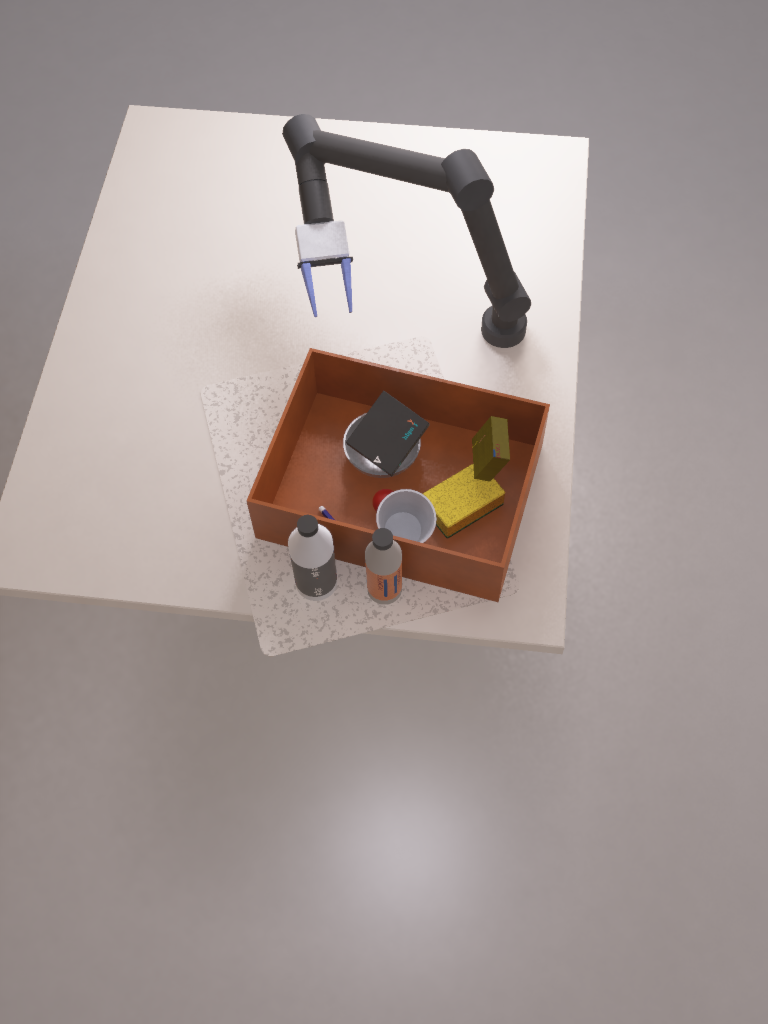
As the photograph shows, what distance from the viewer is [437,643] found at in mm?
2614

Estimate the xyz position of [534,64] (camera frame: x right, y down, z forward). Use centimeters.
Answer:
(46.1, -136.9, 354.3)

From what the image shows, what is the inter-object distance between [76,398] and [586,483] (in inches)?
51.76

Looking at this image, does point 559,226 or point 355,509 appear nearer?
point 355,509

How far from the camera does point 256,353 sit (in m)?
2.035

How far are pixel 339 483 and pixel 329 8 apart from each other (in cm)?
237.5

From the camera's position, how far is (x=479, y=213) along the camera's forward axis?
5.663 ft

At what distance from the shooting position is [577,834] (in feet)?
7.873

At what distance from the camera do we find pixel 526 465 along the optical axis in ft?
6.256

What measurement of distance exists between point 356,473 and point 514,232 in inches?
23.61

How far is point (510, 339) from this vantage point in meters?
2.006

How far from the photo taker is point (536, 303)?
2.078 m

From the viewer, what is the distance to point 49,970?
2.288m

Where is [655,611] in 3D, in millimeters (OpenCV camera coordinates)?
(620, 227, 2643)

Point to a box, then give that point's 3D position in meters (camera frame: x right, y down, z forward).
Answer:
(490, 449), at (0.165, -0.097, 1.794)

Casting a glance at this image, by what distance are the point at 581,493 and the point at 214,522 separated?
1196 millimetres

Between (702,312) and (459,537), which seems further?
(702,312)

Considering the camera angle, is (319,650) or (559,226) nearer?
(559,226)
